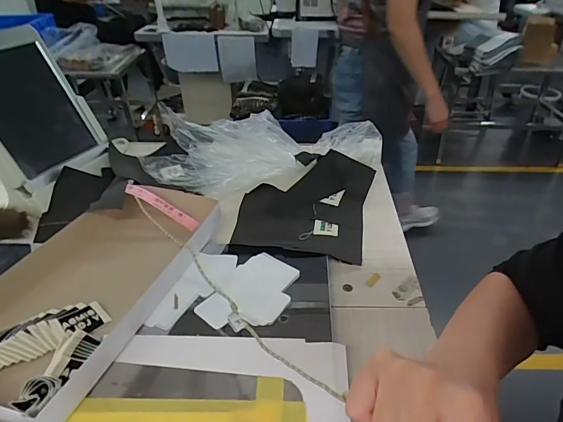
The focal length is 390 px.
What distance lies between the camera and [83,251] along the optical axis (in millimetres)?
499

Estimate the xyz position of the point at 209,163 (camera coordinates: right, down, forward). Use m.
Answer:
(-0.106, -0.070, 0.594)

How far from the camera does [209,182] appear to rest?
58.7cm

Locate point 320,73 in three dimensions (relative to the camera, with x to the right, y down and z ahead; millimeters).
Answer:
(267, -934, 2660)

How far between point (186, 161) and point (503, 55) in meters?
2.421

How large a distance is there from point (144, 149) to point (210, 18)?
167.7 cm

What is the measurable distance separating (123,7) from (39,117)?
205.5 cm

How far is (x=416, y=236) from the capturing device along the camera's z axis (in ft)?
6.166

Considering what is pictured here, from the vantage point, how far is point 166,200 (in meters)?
0.563

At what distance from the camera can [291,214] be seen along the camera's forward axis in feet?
1.985

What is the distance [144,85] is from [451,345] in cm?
241.0

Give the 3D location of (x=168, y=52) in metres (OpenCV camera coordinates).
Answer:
(-0.606, -0.858, 2.175)

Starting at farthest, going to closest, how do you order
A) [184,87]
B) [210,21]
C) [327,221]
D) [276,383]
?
[184,87] → [210,21] → [327,221] → [276,383]

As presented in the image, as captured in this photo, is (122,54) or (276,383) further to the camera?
(122,54)

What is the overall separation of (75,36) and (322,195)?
2132mm

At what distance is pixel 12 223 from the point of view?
563 mm

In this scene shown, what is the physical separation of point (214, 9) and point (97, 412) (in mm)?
2209

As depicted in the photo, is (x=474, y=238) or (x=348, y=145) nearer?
(x=348, y=145)

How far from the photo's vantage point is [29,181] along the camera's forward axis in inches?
22.82

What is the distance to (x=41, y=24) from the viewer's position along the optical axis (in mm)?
2149

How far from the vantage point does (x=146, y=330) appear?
1.368ft

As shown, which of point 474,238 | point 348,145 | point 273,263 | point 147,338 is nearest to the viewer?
point 147,338

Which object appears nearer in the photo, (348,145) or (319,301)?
(319,301)
